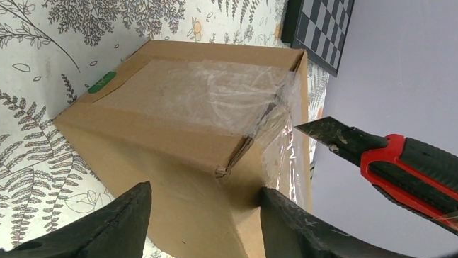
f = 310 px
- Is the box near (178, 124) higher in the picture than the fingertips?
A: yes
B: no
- A
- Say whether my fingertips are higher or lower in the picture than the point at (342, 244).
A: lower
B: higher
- B
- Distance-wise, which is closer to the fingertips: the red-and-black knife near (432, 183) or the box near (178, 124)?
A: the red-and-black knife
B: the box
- B
